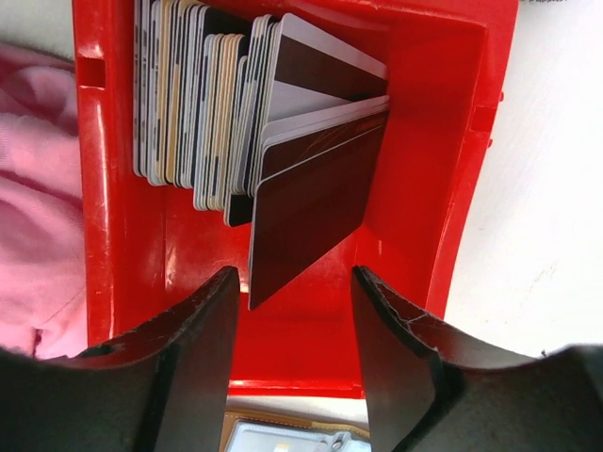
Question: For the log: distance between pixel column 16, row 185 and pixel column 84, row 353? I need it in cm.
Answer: 8.5 centimetres

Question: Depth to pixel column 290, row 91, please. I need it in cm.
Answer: 12.8 centimetres

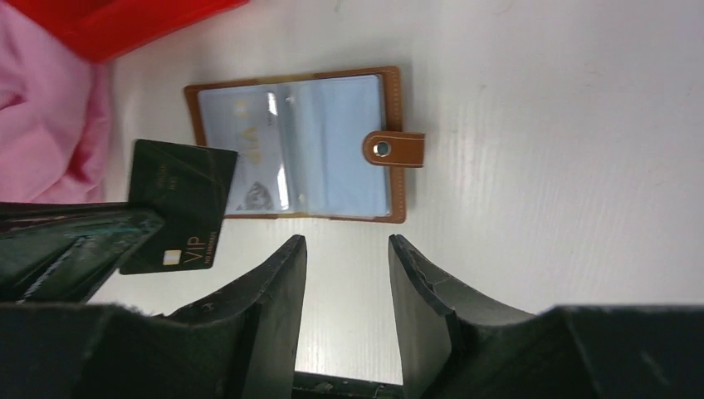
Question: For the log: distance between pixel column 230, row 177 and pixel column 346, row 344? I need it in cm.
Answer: 18.3 centimetres

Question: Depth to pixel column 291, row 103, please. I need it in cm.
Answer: 24.6 centimetres

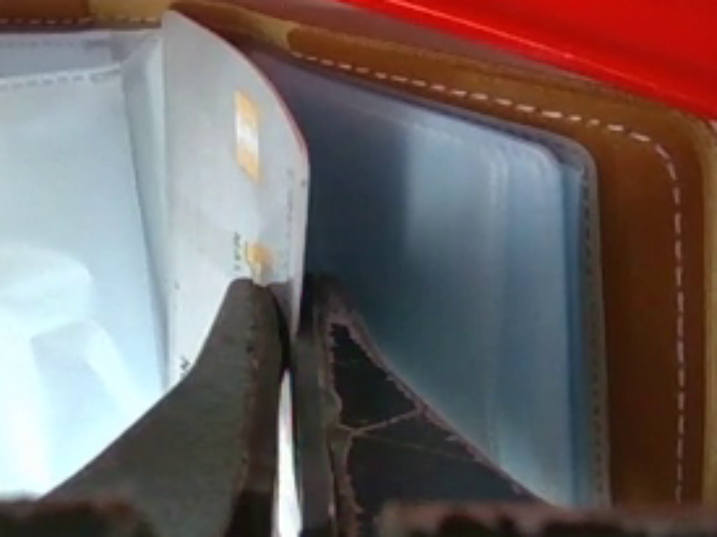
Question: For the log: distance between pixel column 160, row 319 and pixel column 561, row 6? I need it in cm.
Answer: 10.7 centimetres

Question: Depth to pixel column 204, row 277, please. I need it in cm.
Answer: 16.4 centimetres

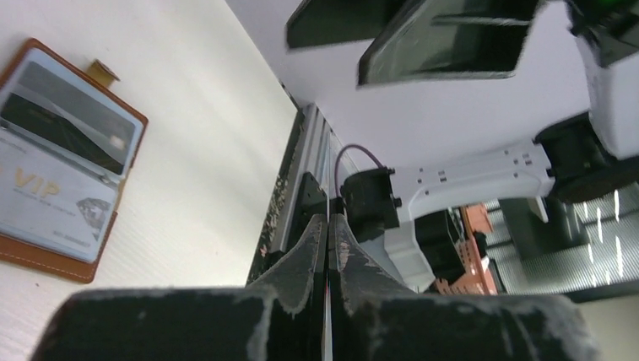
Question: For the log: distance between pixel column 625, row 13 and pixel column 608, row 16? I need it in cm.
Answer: 1.0 centimetres

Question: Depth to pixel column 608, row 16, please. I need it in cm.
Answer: 22.7 centimetres

